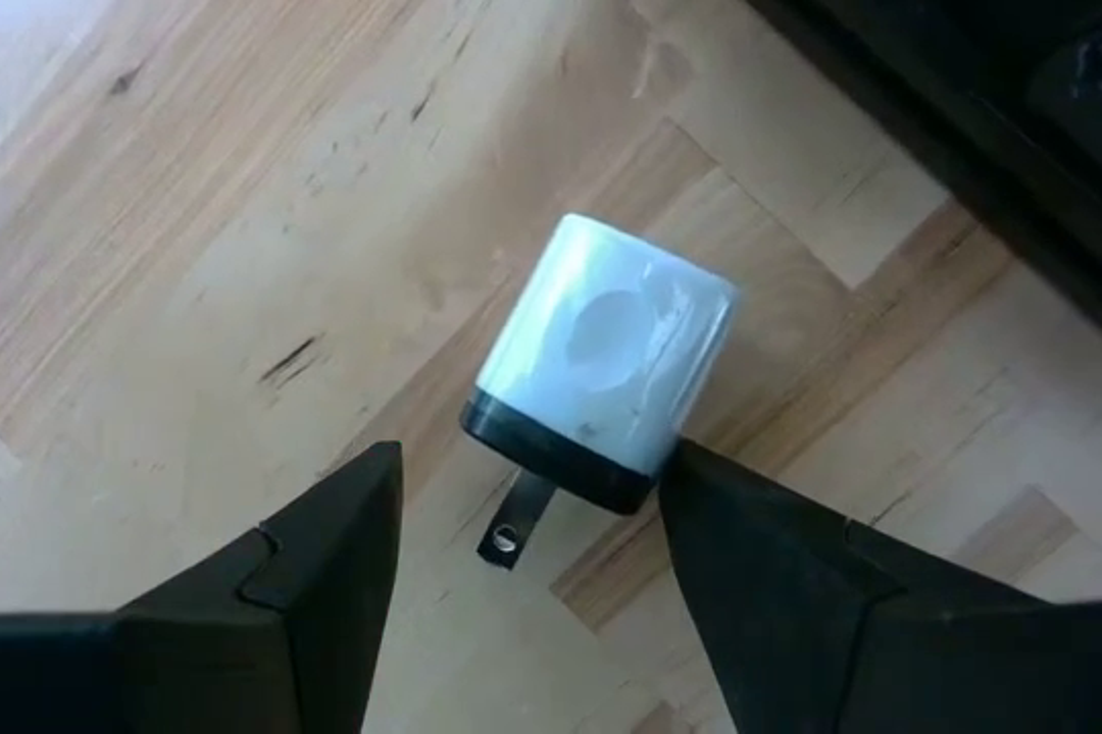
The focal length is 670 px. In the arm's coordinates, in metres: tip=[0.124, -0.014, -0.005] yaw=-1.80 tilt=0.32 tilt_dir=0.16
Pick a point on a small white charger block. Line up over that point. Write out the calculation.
Small white charger block: at (603, 353)
Going straight down, the gripper lands at: (545, 474)
Error right in the picture ≈ 0.008 m
Error up in the picture ≈ 0.021 m
Picture right, in the arm's axes = (cos(yaw), sin(yaw)) = (cos(-1.80), sin(-1.80)) = (-0.227, -0.974)
Picture up, in the arm's axes = (-sin(yaw), cos(yaw)) = (0.974, -0.227)
Move = error right × picture right + error up × picture up = 0.008 × (-0.227, -0.974) + 0.021 × (0.974, -0.227) = (0.019, -0.013) m
New position = tip + move = (0.124, -0.014) + (0.019, -0.013) = (0.143, -0.027) m
Distance to move = √(0.019² + (-0.013)²) = 0.023 m
Already lined up (within 0.02 m)? 0.023 ≥ 0.02, so no
